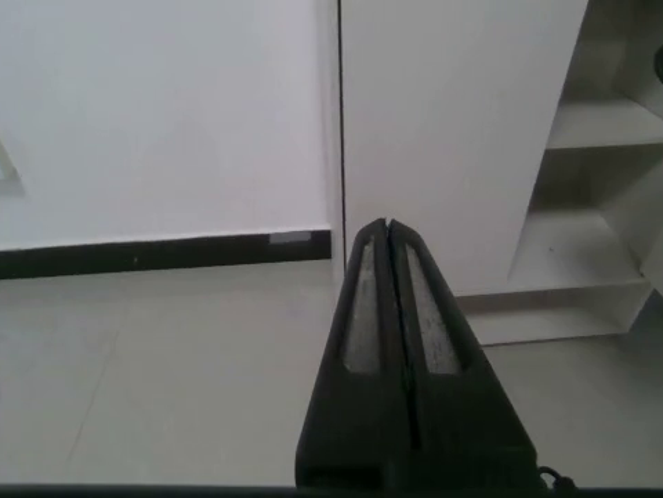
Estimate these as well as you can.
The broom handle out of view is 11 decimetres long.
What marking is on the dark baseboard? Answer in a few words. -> a small grey rectangular patch
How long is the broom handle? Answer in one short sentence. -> The broom handle is 11 decimetres long.
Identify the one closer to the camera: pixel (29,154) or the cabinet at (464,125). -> cabinet at (464,125)
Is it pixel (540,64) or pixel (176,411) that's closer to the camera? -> pixel (540,64)
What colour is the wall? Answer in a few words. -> white
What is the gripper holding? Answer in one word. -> Nothing
